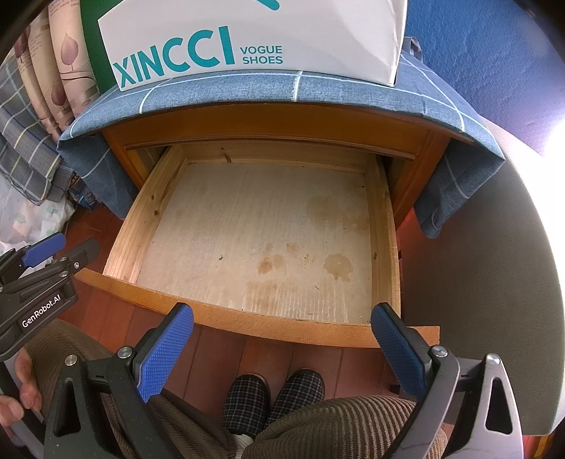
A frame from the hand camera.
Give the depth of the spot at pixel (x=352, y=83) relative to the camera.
13.2 centimeters

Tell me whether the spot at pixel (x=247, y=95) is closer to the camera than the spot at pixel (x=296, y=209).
yes

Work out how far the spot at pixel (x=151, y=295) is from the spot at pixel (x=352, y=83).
23.0 centimeters

